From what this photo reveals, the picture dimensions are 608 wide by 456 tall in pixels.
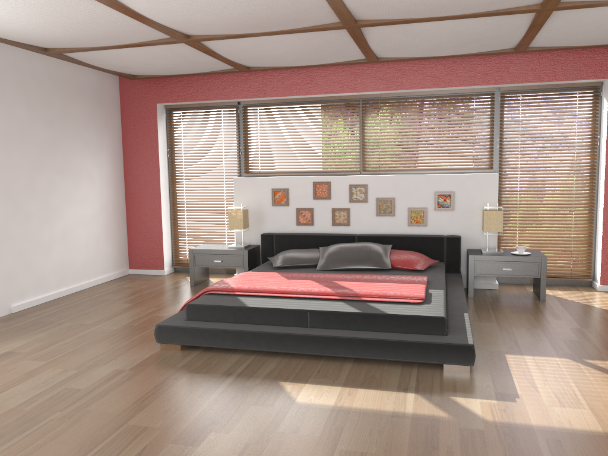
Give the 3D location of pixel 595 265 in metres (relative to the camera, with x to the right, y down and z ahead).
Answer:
(3.04, 0.39, 5.48)

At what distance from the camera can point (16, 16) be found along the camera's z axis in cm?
358

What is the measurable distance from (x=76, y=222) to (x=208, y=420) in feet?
12.4

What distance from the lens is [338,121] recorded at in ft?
19.7

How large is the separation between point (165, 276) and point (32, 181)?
195 centimetres

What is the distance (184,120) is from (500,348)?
4.59m

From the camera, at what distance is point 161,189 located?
6493 mm

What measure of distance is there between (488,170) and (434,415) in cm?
357

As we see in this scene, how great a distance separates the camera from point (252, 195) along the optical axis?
607 centimetres

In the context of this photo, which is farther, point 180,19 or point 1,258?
point 1,258

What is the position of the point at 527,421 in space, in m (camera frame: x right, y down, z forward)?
(1.11, 0.96, 2.62)

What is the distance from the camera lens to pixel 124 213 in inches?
259

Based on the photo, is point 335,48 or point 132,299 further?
point 132,299

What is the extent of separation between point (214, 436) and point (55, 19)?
298 cm

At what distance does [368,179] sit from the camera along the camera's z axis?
5.71 meters

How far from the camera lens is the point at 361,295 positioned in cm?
387

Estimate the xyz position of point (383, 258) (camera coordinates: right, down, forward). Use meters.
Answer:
(0.76, 0.29, 5.01)

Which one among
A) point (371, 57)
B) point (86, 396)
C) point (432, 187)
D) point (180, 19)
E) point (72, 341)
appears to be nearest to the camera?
point (86, 396)

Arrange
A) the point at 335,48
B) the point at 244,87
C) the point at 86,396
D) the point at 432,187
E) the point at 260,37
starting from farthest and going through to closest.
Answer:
1. the point at 244,87
2. the point at 432,187
3. the point at 335,48
4. the point at 260,37
5. the point at 86,396

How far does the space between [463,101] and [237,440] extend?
4440 mm

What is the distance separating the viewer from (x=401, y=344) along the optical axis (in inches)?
131

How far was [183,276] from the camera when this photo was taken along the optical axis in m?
6.47

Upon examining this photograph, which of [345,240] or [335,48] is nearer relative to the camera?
[335,48]
